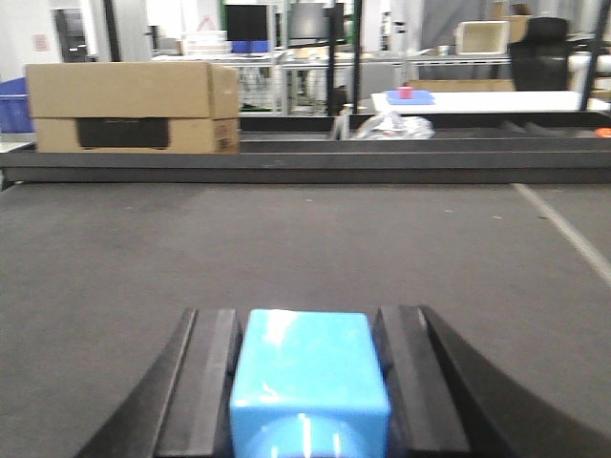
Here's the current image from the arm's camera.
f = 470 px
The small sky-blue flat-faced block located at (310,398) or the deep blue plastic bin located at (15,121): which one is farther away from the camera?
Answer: The deep blue plastic bin, I'd say.
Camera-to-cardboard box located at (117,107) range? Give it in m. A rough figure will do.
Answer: 1.13 metres or so.
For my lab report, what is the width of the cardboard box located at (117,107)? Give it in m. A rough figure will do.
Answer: Approximately 0.21 metres.
